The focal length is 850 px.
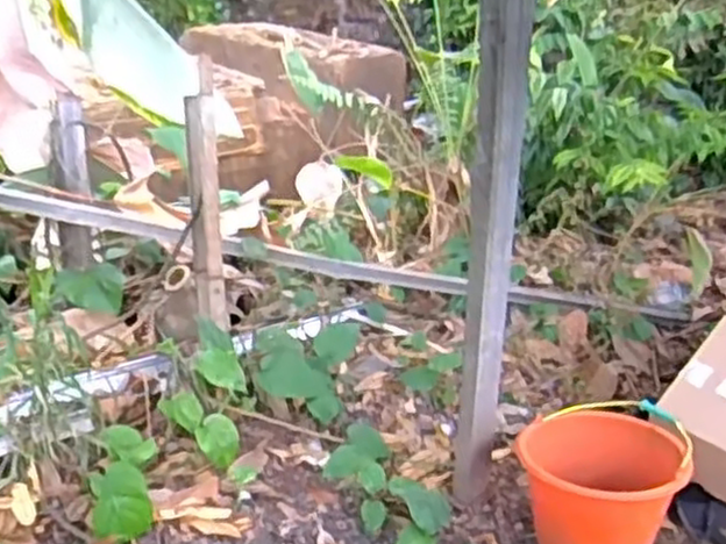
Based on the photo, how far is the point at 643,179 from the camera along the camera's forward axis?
2096 mm

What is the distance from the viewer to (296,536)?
53.12 inches

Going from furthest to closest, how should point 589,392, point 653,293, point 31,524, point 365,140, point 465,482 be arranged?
1. point 365,140
2. point 653,293
3. point 589,392
4. point 465,482
5. point 31,524

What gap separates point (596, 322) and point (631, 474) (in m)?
0.71

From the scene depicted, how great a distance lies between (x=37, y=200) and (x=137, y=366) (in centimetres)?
44.9

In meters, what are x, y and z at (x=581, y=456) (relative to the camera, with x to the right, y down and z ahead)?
(0.353, 0.299, 1.334)

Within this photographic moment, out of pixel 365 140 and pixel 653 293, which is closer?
pixel 653 293

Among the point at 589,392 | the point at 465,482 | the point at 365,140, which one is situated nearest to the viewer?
the point at 465,482

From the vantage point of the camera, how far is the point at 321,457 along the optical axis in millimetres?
1548

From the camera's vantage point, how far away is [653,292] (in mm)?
2127

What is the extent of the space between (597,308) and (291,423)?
0.83m

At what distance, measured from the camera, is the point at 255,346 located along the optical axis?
1686 millimetres

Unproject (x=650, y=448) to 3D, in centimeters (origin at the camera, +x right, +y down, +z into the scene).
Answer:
(46.7, 28.6, 133.2)

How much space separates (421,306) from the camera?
2.05m

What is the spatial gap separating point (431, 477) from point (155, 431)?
1.687 feet

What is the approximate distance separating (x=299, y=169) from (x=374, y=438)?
4.713ft

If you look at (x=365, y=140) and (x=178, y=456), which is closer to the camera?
(x=178, y=456)

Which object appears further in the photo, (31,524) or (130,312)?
(130,312)

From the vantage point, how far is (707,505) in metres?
1.42

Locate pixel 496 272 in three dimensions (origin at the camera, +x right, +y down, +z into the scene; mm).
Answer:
(211, 3, 1329)

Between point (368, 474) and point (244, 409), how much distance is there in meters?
0.29

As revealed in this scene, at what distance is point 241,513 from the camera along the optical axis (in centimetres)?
138.6

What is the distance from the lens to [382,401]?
1.72m
